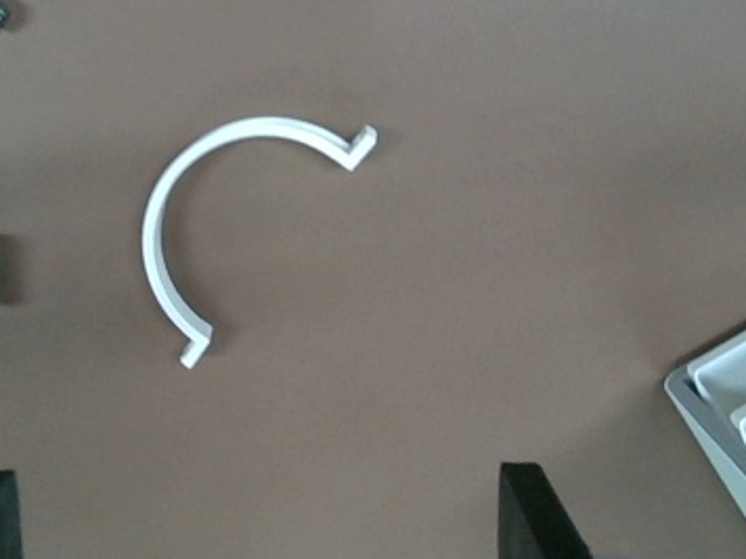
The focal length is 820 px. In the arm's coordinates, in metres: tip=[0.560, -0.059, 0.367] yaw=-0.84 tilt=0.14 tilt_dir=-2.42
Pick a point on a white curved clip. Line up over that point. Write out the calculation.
White curved clip: at (269, 126)
Where the gripper would land: (298, 141)
Offset right in the image: about -0.018 m
Offset up in the image: about 0.012 m
Image right, in the arm's axes = (cos(yaw), sin(yaw)) = (cos(-0.84), sin(-0.84)) = (0.667, -0.745)
Image up, in the arm's axes = (-sin(yaw), cos(yaw)) = (0.745, 0.667)
Move = offset right * image right + offset up * image up = -0.018 * (0.667, -0.745) + 0.012 * (0.745, 0.667) = (-0.003, 0.021) m
Target = tip + move = (0.560, -0.059) + (-0.003, 0.021) = (0.557, -0.038) m
Distance to move = sqrt((-0.003)^2 + 0.021^2) = 0.021 m
Lined up to begin with (within 0.02 m)? 0.021 >= 0.02, so no
